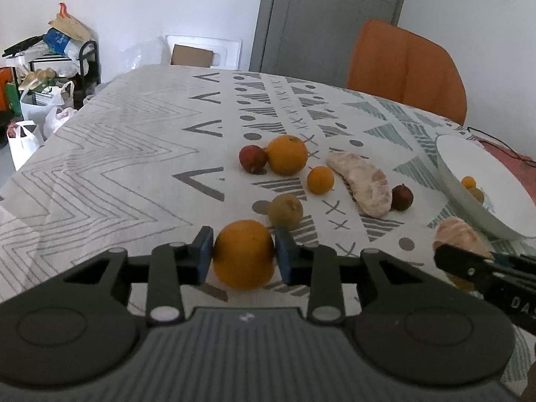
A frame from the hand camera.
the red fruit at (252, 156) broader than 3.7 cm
no

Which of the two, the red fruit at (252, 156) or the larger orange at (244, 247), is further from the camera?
the red fruit

